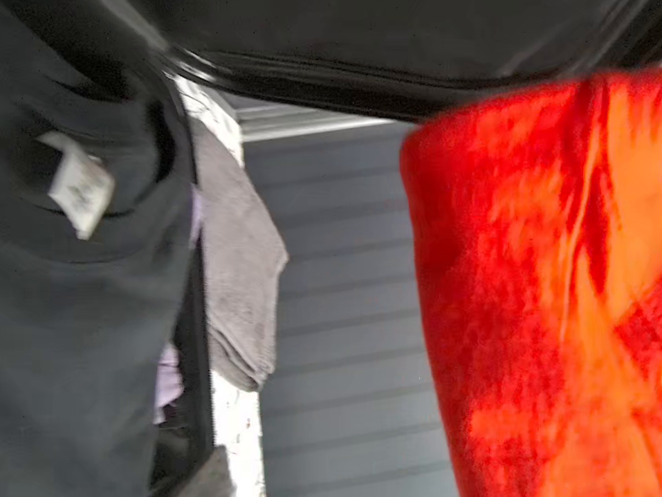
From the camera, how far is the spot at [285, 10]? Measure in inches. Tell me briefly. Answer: The depth of the spot at [285, 10] is 11 inches.
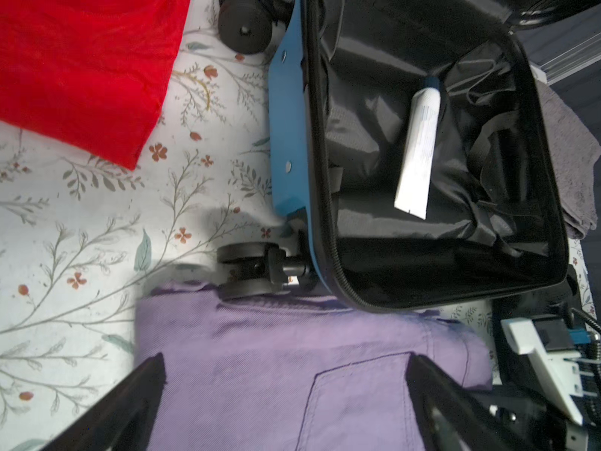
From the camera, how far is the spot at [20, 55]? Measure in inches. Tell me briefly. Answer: The depth of the spot at [20, 55] is 7 inches.
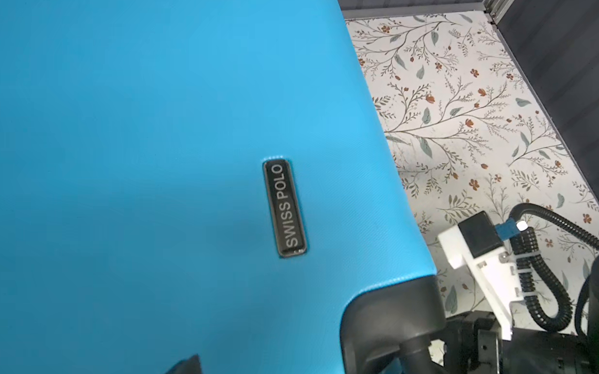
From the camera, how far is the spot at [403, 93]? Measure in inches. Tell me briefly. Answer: The depth of the spot at [403, 93] is 20 inches.
